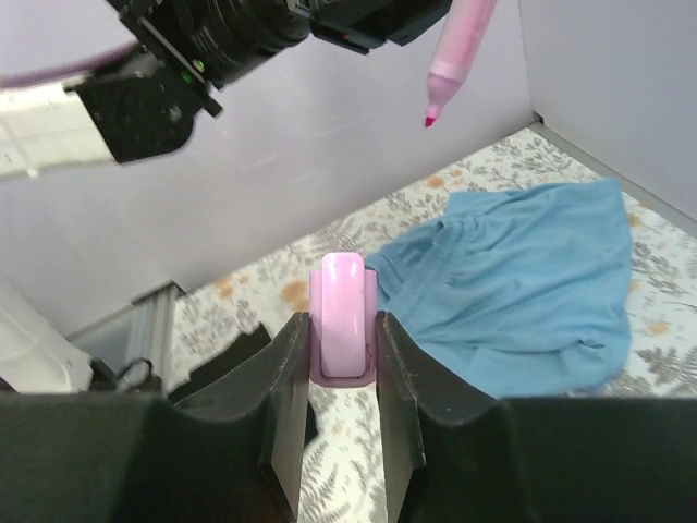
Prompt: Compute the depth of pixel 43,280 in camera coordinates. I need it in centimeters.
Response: Roughly 75.0 cm

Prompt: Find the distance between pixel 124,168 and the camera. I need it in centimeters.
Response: Roughly 66.2 cm

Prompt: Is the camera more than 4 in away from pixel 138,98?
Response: Yes

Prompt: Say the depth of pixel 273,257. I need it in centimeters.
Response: Roughly 75.7 cm

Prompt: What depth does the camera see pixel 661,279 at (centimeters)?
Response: Roughly 46.3 cm

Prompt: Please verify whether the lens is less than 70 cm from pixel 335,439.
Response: Yes

